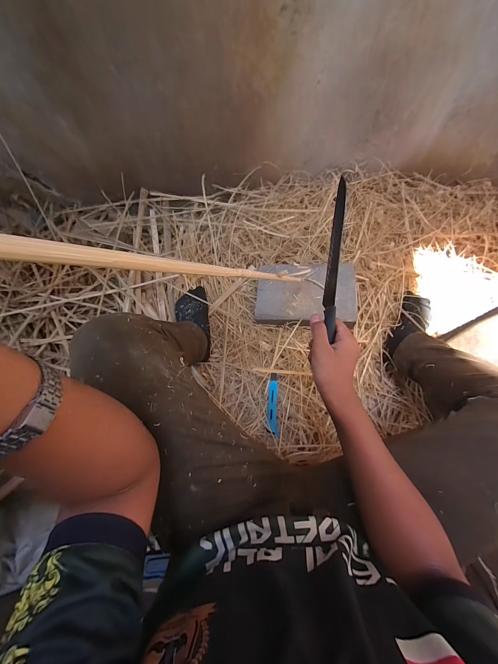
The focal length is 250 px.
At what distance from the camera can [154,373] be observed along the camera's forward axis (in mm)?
318

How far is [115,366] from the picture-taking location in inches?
11.69

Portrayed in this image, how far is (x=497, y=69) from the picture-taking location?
60.4 cm

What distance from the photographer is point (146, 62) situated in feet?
2.085

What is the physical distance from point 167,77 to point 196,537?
0.989 metres

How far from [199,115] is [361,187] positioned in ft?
1.805

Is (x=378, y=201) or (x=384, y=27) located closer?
(x=384, y=27)

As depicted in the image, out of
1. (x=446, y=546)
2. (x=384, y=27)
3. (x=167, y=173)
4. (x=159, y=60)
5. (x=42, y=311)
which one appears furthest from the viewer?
(x=167, y=173)

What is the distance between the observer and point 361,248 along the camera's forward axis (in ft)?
2.660

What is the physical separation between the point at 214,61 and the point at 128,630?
979 millimetres

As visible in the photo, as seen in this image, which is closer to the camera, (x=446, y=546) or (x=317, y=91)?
(x=446, y=546)

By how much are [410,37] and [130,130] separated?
0.779m

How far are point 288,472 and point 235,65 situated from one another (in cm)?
91.2

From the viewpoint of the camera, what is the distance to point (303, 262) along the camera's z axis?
32.79 inches

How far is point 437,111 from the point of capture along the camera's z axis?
0.698 meters

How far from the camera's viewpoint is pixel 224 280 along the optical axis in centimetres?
87.2

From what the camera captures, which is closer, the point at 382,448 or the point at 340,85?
the point at 382,448

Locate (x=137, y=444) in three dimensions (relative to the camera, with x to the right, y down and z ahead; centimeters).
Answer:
(-10.9, 11.0, 24.9)

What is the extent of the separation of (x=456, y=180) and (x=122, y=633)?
4.150 feet

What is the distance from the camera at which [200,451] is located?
34.2cm

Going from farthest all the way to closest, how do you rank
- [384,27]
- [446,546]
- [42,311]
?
[42,311]
[384,27]
[446,546]

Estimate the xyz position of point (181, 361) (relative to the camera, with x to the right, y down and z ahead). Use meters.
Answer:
(-0.097, 0.043, 0.367)

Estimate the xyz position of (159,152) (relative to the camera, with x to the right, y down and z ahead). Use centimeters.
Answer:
(-31.1, -62.6, 88.5)
